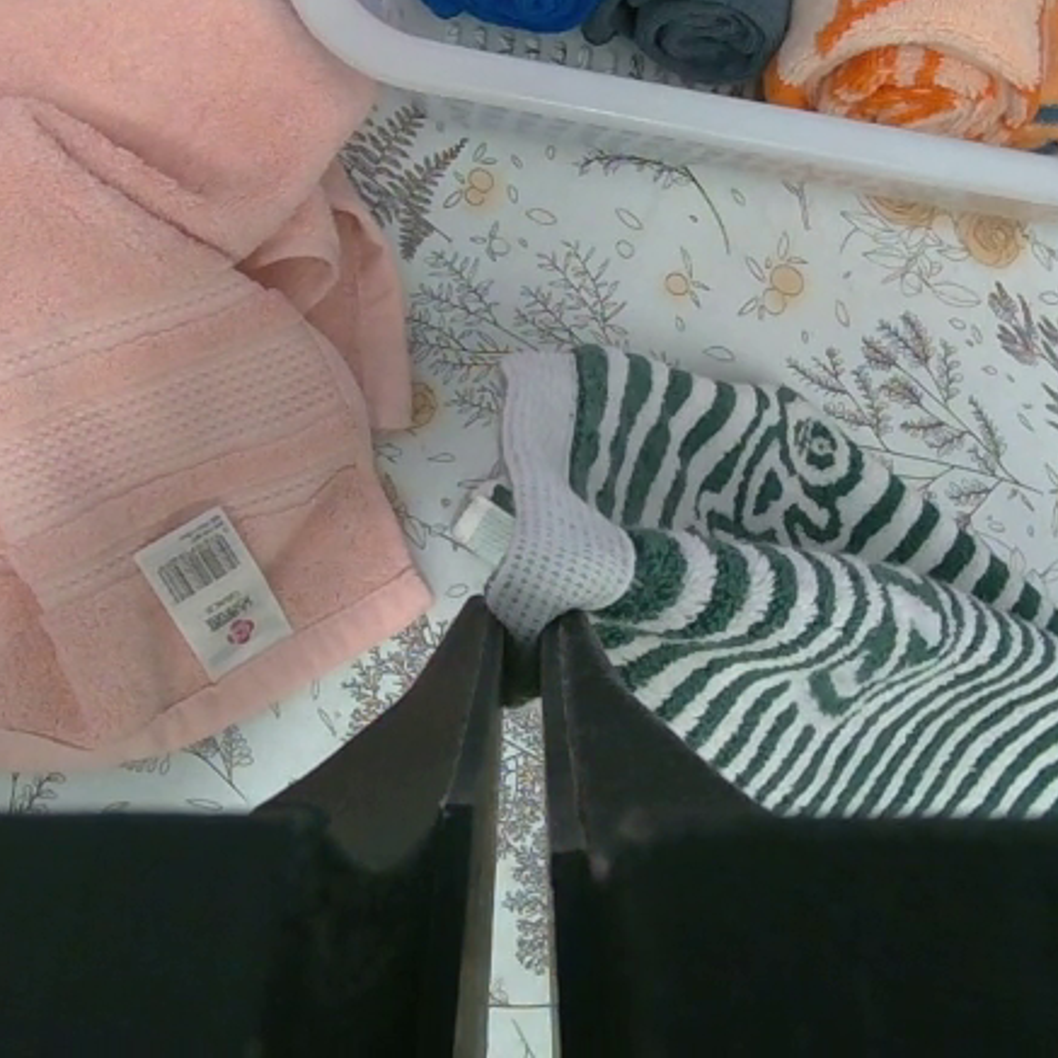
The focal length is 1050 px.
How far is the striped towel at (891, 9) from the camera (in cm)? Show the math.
True size ≈ 7.1 cm
Edges: (795, 3), (1037, 20)
Apparent size = √((1037 - 795)² + (20 - 3)²) = 243 px
Depth = focal length × true size / apparent size = 1050 × 7.1 / 243 = 30.7 cm
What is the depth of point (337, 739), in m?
0.34
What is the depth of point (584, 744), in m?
0.09
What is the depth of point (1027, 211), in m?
0.39
